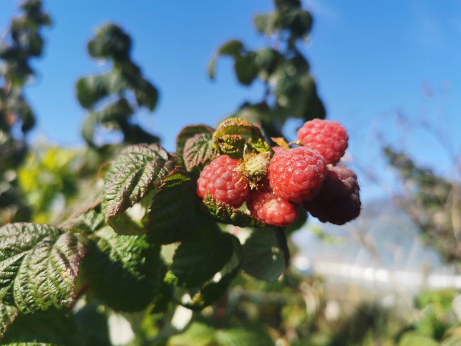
**Give me the range from the camera to the raspberry cluster. (Unit: cm)**
16.3

**Can you tell if the raspberry located at (336, 197) is more than 30cm away from the camera? Yes or no?**
no

**Distance between the green leaf located at (121, 269) and the raspberry located at (336, 197) please
(Unit: cm)**
8.0

**In this picture, how far from the camera is the green leaf located at (121, 269) (cm)?**
18.4

**I want to know how far pixel (145, 176) is from the camera. (Unit: cm)**
17.4

